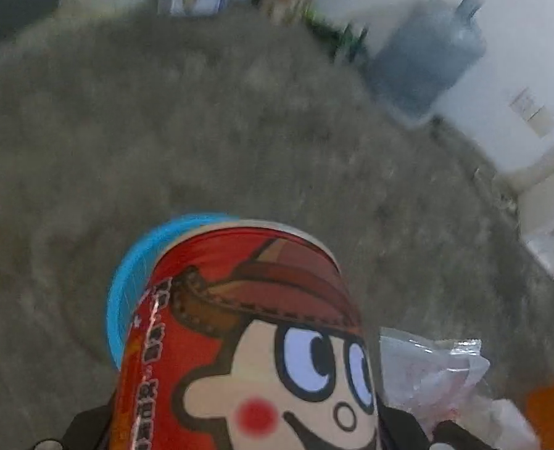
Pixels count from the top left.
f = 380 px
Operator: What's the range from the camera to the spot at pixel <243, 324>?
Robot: 3.0 inches
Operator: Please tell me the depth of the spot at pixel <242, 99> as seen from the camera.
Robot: 33.6 inches
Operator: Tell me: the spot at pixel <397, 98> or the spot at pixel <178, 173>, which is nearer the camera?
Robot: the spot at pixel <178, 173>
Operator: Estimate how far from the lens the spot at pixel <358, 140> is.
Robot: 37.3 inches
